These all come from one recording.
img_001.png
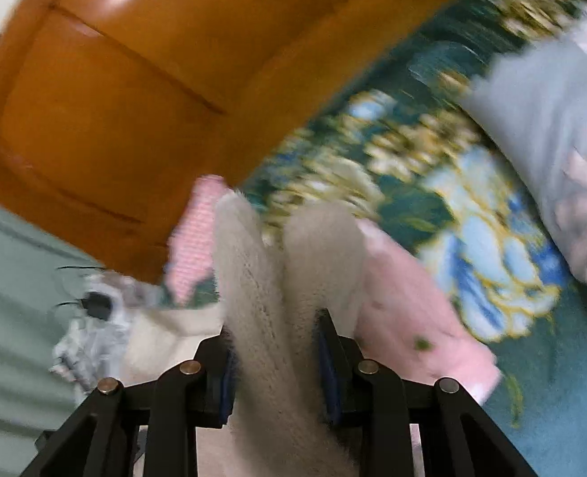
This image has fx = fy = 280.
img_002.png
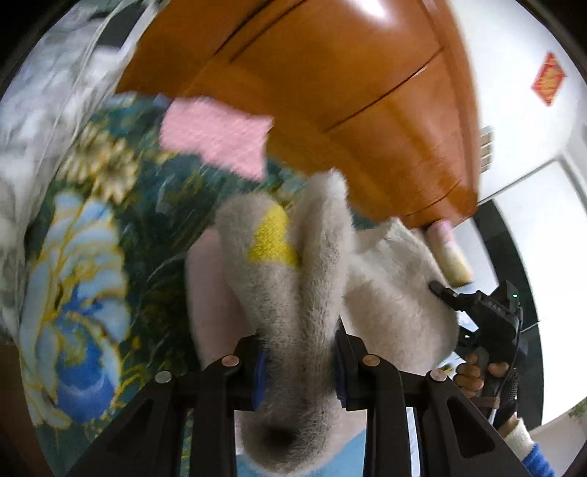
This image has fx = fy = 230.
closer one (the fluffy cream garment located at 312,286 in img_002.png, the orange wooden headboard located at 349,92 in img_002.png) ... fluffy cream garment
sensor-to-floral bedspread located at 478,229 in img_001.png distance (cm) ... 22
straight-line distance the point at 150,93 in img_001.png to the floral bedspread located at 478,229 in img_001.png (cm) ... 44
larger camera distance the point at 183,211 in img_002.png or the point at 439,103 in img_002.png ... point at 439,103 in img_002.png
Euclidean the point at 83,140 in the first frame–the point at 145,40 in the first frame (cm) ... 18
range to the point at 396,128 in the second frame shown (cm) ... 44
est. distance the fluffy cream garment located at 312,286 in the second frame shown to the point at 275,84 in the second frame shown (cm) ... 38
